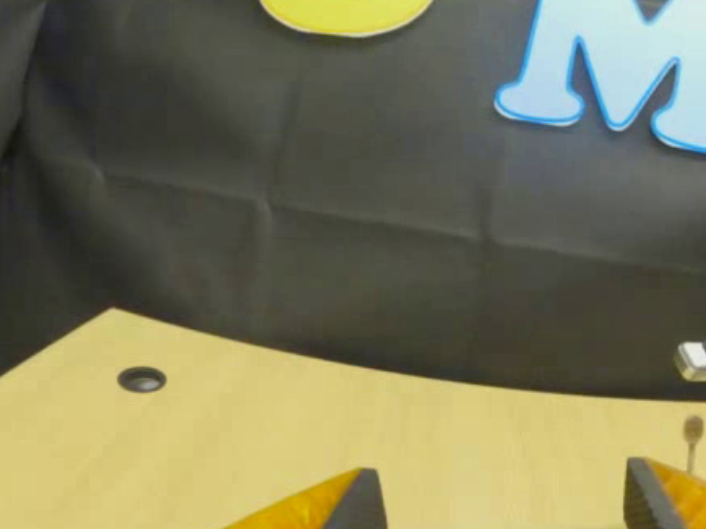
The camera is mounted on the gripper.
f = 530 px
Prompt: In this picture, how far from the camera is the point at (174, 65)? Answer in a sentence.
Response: It's about 823 mm away.

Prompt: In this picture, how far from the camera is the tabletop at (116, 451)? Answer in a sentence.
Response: It's about 448 mm away.

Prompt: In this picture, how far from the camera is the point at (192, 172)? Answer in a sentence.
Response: It's about 839 mm away.

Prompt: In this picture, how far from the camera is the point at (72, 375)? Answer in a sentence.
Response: It's about 560 mm away.

